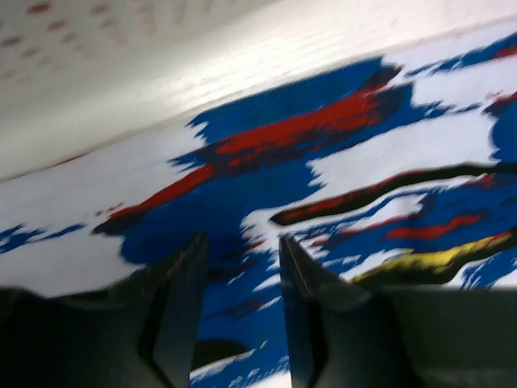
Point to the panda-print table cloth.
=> not in this picture
Where in the image can you see the cloth?
=> [266, 153]
